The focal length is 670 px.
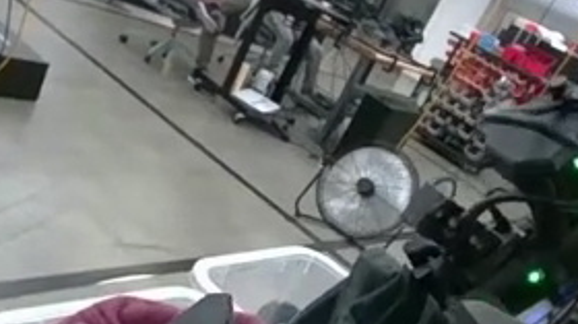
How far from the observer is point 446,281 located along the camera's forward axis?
17.91 inches

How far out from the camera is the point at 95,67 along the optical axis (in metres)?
3.38

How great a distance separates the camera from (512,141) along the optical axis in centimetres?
41.2

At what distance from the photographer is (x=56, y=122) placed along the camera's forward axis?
8.813ft

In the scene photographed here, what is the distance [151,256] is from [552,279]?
1851 mm

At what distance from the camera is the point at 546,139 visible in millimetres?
405

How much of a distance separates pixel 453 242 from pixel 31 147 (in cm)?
225.1

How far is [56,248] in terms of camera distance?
6.484ft

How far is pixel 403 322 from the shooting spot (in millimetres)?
457

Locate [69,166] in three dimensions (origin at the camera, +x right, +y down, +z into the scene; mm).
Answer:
(-798, 18, 2433)

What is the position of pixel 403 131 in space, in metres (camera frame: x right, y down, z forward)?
(0.599, -0.157, 3.524)

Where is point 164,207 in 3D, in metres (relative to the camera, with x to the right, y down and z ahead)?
(-0.462, 0.171, 2.470)

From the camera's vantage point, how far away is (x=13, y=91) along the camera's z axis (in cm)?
278.2

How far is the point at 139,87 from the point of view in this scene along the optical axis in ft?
11.24
